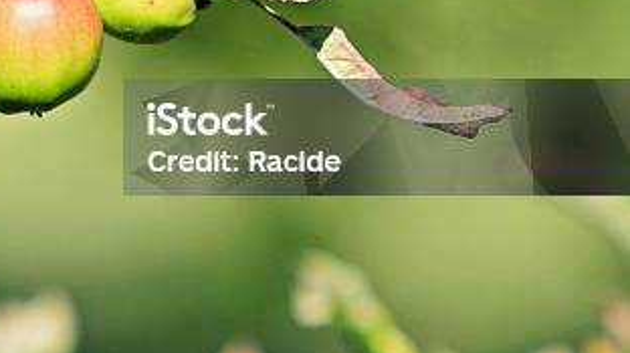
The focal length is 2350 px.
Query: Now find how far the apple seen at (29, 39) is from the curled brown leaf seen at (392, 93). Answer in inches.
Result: 5.7 in
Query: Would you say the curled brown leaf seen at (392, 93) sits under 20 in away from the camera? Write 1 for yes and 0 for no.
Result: 0
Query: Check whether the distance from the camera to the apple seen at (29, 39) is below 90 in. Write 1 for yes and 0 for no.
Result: 1
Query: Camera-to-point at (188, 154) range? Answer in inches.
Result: 53.7 in
